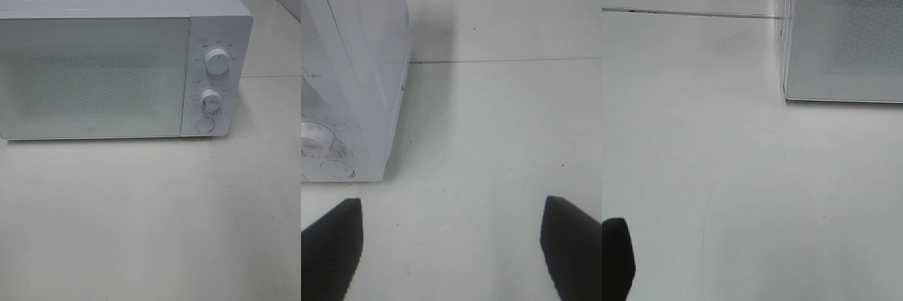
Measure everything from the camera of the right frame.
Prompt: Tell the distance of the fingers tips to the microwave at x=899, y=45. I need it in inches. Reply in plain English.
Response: The separation between the fingertips and the microwave at x=899, y=45 measures 16.6 inches.

